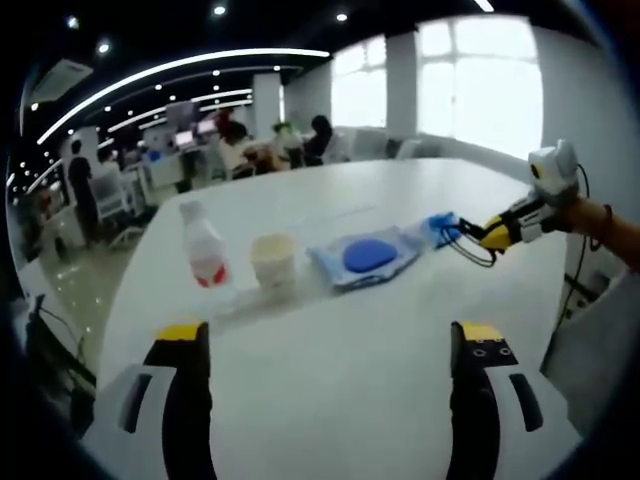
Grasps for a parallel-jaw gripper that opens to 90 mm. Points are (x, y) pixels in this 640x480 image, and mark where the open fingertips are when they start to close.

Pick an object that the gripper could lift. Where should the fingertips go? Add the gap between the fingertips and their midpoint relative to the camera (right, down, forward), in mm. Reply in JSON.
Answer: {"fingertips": [[246, 270], [303, 259]], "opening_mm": 87, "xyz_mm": [-79, 46, 306]}

